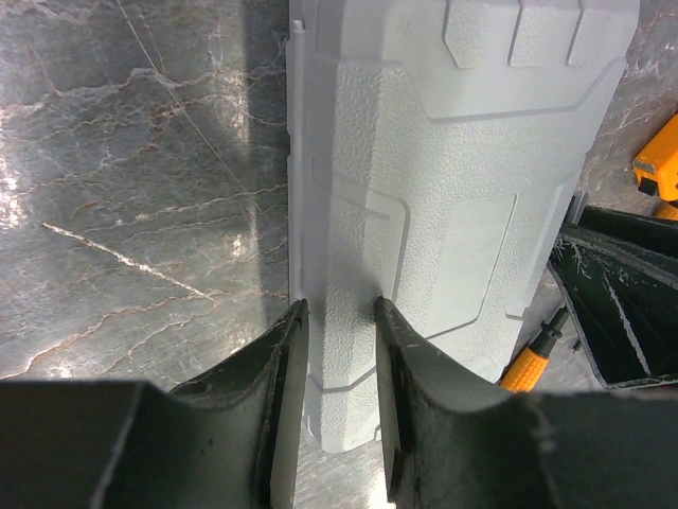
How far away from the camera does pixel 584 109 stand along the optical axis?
0.144m

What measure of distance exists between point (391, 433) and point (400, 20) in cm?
9.5

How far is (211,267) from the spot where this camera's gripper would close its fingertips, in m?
0.054

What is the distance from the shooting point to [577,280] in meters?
0.193

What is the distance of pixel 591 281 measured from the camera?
186 millimetres

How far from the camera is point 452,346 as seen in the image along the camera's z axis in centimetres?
18.6

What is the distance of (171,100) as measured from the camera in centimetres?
12.6

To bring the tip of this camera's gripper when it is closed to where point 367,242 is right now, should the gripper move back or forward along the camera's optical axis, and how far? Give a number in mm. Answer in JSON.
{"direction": "back", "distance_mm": 21}

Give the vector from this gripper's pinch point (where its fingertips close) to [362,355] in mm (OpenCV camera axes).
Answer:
(9, 18, 5)

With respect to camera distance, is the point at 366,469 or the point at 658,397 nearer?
the point at 658,397

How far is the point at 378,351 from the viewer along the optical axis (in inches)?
4.87

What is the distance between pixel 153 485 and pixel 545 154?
0.497 feet

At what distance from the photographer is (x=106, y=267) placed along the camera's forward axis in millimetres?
143

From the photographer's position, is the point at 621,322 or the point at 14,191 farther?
the point at 621,322

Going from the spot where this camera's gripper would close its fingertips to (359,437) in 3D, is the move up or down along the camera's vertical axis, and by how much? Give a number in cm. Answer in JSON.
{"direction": "down", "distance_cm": 6.1}

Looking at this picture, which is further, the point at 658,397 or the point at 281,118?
the point at 281,118

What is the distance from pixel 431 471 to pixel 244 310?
0.134m

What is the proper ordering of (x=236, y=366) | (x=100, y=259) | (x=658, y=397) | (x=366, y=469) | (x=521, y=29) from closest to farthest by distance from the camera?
1. (x=658, y=397)
2. (x=236, y=366)
3. (x=521, y=29)
4. (x=100, y=259)
5. (x=366, y=469)

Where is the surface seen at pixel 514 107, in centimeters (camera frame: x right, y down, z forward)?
(5.2, -4.5, 12.7)

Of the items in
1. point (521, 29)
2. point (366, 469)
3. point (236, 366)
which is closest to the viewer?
point (236, 366)

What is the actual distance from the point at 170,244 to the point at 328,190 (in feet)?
0.222

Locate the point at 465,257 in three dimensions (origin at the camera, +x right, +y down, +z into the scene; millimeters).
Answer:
(45, 1, 156)

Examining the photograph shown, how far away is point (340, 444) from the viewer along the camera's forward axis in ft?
0.587

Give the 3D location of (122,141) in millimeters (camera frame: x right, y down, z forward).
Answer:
(-68, -35, 125)

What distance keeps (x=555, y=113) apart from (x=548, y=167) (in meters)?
0.020

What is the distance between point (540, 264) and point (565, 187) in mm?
39

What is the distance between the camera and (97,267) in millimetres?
141
